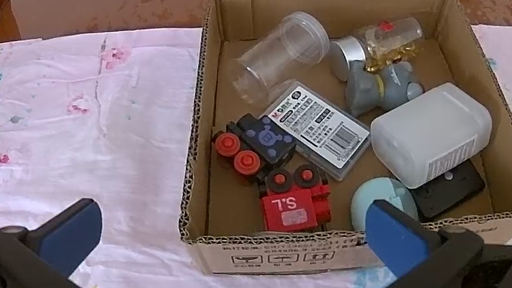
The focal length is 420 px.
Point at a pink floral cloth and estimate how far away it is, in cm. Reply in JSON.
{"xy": [80, 120], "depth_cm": 40.0}
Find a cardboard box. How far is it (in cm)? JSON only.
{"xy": [296, 253], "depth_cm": 25.7}
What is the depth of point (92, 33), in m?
0.49
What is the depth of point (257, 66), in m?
0.35
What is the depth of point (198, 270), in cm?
30.5
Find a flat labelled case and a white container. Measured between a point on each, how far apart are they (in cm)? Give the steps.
Flat labelled case: pixel (316, 128), depth ≈ 34.3 cm
White container: pixel (432, 134), depth ≈ 29.2 cm
Gap across the image ≈ 8.1 cm
Depth gap = 34.3 − 29.2 = 5.1 cm
Distance = √(gap across the image² + depth gap²) = √(8.1² + 5.1²) = 9.6 cm
